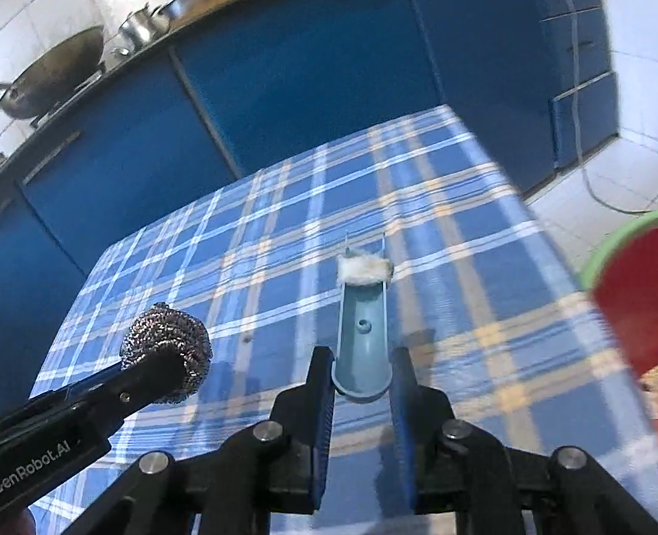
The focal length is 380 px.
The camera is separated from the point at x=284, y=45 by 58.7 centimetres.
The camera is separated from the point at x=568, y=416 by 12.7 centimetres.
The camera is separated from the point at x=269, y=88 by 62.0 centimetres.
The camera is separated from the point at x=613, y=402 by 11.9 centimetres.
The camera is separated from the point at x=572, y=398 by 13.1 centimetres.
